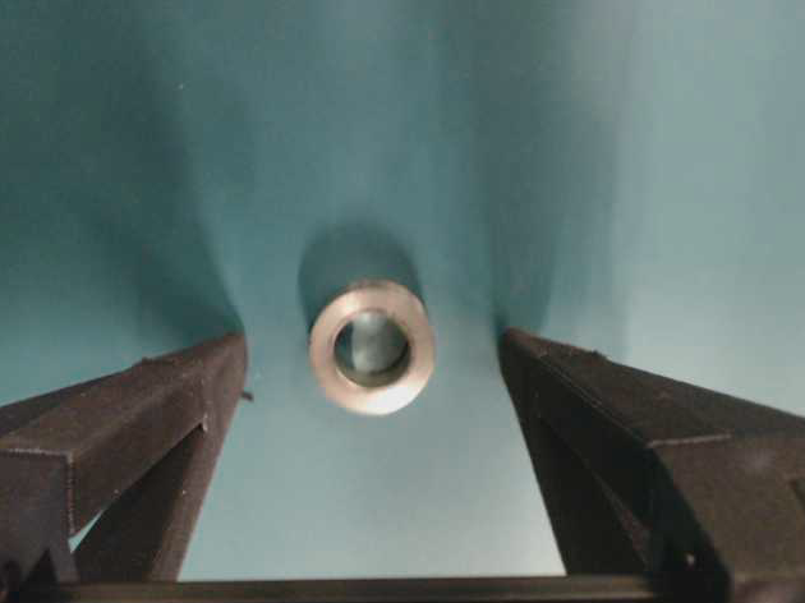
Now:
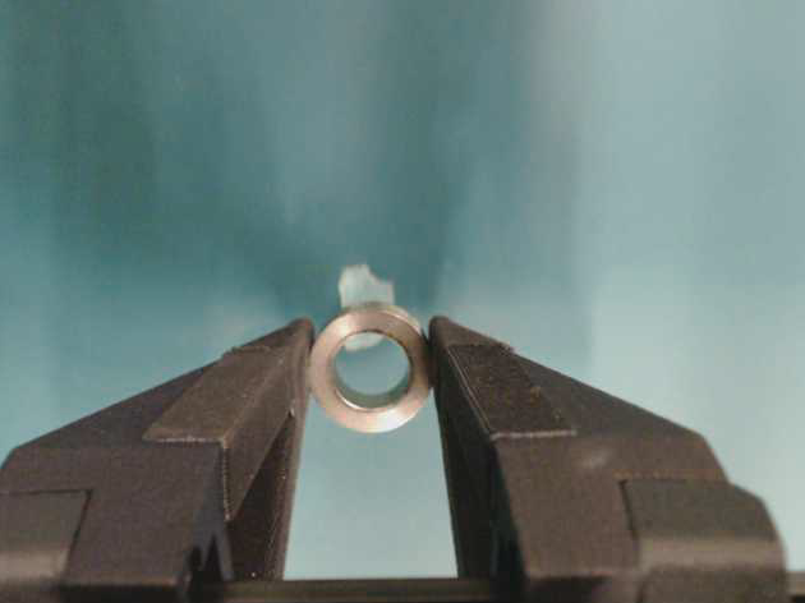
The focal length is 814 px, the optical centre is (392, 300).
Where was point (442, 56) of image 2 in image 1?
[461, 28]
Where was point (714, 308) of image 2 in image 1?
[754, 311]
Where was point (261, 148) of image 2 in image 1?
[256, 132]
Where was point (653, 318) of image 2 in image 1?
[687, 321]
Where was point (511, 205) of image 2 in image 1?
[535, 196]
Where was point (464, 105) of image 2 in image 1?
[484, 84]
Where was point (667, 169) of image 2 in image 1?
[709, 157]
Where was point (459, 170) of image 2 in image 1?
[477, 157]
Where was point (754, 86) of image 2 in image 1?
out of view
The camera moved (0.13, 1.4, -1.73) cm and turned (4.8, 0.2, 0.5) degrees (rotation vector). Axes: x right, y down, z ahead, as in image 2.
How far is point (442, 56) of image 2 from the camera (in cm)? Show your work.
Same point in image 1: (461, 28)
Lens distortion: small
With the camera's turn undone = (461, 28) rotated by (-4.8, -0.2, -0.5) degrees = (454, 101)
Parallax in y = 101 - 56 = 45 px
Pixels from centre = 101 - 300 = -199 px
Depth = (focal length · move down - pixels from centre · move ahead) / parallax = (814 · 1.4 - (-199) · (-1.73)) / 45 = (1139.6 - 344.27) / 45 = 795.33 / 45 = 17.7 cm
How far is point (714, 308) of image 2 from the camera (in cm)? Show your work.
Same point in image 1: (754, 311)
Lens distortion: small
With the camera's turn undone = (754, 311) rotated by (-4.8, -0.2, -0.5) degrees = (753, 376)
Parallax in y = 376 - 308 = 68 px
Pixels from centre = 376 - 300 = 76 px
Depth = (focal length · move down - pixels from centre · move ahead) / parallax = (814 · 1.4 - 76 · (-1.73)) / 68 = (1139.6 - (-131.48)) / 68 = 1271.08 / 68 = 18.7 cm
